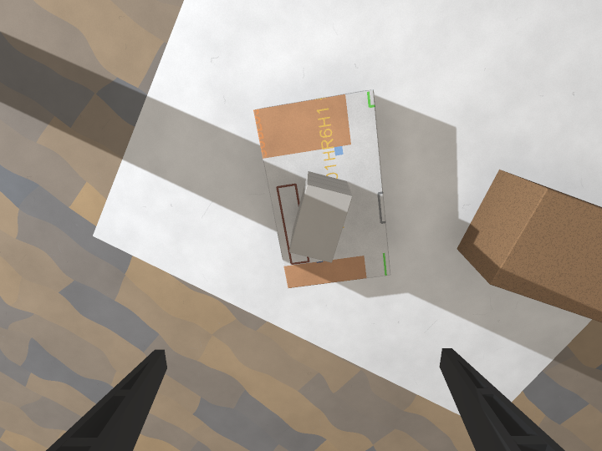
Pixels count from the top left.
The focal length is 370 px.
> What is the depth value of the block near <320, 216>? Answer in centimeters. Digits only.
25.5
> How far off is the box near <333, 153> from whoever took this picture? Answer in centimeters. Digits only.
28.8
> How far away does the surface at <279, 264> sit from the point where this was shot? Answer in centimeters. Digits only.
38.5
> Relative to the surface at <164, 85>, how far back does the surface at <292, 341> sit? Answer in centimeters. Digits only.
8.6
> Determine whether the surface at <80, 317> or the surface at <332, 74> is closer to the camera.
surface at <332, 74>
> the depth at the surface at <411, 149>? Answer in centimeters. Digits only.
34.2
